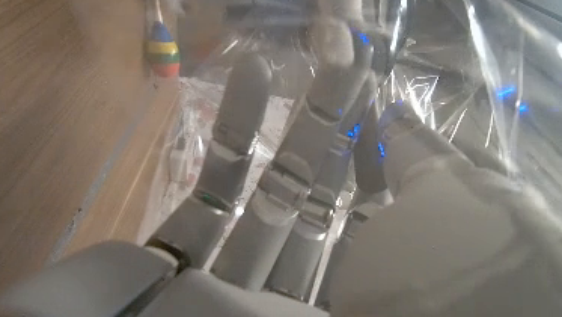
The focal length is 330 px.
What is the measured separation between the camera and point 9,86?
323 mm

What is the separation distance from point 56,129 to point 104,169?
5.34 inches

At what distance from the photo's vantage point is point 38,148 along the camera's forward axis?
0.366 metres

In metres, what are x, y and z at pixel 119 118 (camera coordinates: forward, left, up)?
(0.580, 0.255, 0.054)

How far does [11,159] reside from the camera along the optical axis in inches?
12.79

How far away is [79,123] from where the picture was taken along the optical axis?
0.446 m

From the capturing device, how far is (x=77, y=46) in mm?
438

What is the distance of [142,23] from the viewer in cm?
67.4

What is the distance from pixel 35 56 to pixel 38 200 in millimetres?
129

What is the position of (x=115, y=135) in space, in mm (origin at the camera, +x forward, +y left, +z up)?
(564, 256, 29)

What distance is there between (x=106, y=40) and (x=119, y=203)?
0.760ft

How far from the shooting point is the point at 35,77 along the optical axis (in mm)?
358

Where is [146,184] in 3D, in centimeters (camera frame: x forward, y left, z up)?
(73.9, 28.0, -5.7)

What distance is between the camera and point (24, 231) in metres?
0.345

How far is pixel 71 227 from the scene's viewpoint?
1.429 feet
